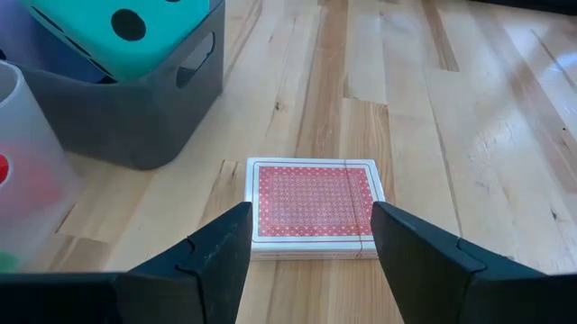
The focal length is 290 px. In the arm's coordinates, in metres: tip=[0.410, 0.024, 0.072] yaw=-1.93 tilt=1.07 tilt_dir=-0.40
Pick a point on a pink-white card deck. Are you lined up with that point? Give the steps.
Pink-white card deck: pixel (311, 194)
Going straight down, the gripper lands at: (299, 288)
Gap right in the image ~ 0.007 m
Gap up in the image ~ 0.052 m
Image right, in the arm's axes = (cos(yaw), sin(yaw)) = (cos(-1.93), sin(-1.93)) = (-0.352, -0.936)
Image up, in the arm's axes = (-sin(yaw), cos(yaw)) = (0.936, -0.352)
Move = gap right * image right + gap up * image up = 0.007 * (-0.352, -0.936) + 0.052 * (0.936, -0.352) = (0.046, -0.025) m
Target = tip + move = (0.410, 0.024) + (0.046, -0.025) = (0.456, -0.001) m
Length of the move = sqrt(0.046**2 + (-0.025)**2) = 0.052 m
Lined up (within 0.02 m)? 0.052 >= 0.02, so no
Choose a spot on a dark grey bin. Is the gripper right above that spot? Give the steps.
Dark grey bin: pixel (124, 122)
Going straight down, the gripper lands at: (299, 288)
Gap right in the image ~ -0.105 m
Gap up in the image ~ 0.071 m
Image right, in the arm's axes = (cos(yaw), sin(yaw)) = (cos(-1.93), sin(-1.93)) = (-0.352, -0.936)
Image up, in the arm's axes = (-sin(yaw), cos(yaw)) = (0.936, -0.352)
Move = gap right * image right + gap up * image up = -0.105 * (-0.352, -0.936) + 0.071 * (0.936, -0.352) = (0.103, 0.073) m
Target = tip + move = (0.410, 0.024) + (0.103, 0.073) = (0.513, 0.097) m
Length of the move = sqrt(0.103**2 + 0.073**2) = 0.126 m
Lined up (within 0.02 m)? 0.126 >= 0.02, so no
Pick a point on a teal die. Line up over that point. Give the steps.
Teal die: pixel (124, 32)
Going straight down, the gripper lands at: (299, 288)
Gap right in the image ~ -0.102 m
Gap up in the image ~ 0.101 m
Image right, in the arm's axes = (cos(yaw), sin(yaw)) = (cos(-1.93), sin(-1.93)) = (-0.352, -0.936)
Image up, in the arm's axes = (-sin(yaw), cos(yaw)) = (0.936, -0.352)
Move = gap right * image right + gap up * image up = -0.102 * (-0.352, -0.936) + 0.101 * (0.936, -0.352) = (0.130, 0.060) m
Target = tip + move = (0.410, 0.024) + (0.130, 0.060) = (0.540, 0.084) m
Length of the move = sqrt(0.130**2 + 0.060**2) = 0.143 m
Already lined up (within 0.02 m)? 0.143 >= 0.02, so no
